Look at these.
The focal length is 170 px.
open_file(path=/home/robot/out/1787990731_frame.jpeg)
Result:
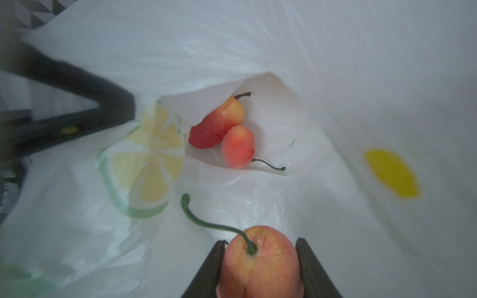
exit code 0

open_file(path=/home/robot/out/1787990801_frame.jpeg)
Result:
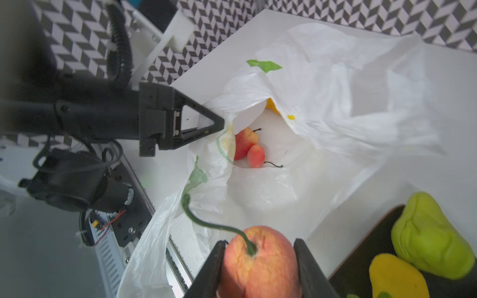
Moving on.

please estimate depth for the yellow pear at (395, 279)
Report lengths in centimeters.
about 19.2 cm
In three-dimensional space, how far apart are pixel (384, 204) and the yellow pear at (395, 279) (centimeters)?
about 10.4 cm
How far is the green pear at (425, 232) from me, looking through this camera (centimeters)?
about 18.9 cm
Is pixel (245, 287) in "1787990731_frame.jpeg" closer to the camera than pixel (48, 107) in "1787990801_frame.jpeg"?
yep
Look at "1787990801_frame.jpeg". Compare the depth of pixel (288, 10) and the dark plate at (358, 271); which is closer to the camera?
the dark plate at (358, 271)
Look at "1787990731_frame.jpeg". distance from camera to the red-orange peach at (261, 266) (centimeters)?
about 7.6 cm
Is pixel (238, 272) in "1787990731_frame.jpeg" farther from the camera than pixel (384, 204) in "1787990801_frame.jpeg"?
nope
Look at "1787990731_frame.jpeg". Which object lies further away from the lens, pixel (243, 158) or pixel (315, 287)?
pixel (243, 158)
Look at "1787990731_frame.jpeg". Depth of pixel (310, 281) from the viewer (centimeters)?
about 6.7 cm
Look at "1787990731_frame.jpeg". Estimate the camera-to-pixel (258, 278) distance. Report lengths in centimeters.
about 7.4 cm
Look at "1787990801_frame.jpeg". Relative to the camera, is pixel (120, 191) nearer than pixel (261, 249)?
nope
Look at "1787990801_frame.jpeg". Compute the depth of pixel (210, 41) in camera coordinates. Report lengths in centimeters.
about 63.9 cm
